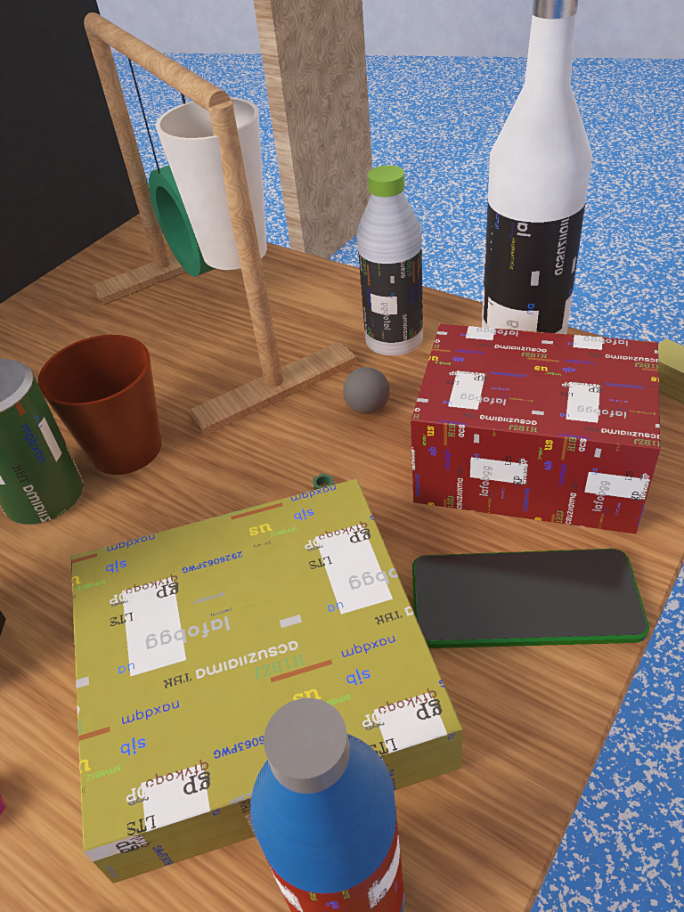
[request] What is the distance between the camera and the bottle at (538, 187)?
[reply] 572mm
[request] Is the surface at (437, 83) nearer the camera than the cup at (207, 176), or is it the reverse?
[reply] the cup at (207, 176)
[request] I'm wondering how far the box at (231, 660) is from the cup at (207, 176).
[reply] 339mm
[request] which is deeper the surface at (175, 446) or the phone at (528, 598)
[reply] the surface at (175, 446)
[request] From the camera's point of view, is the box at (231, 660) or the surface at (674, 348) farther away?
[reply] the surface at (674, 348)
[request] Which is at less depth: the surface at (47, 386) or the surface at (274, 543)?
[reply] the surface at (274, 543)
[request] What's the camera depth reading for the surface at (386, 846)?
[reply] 314mm
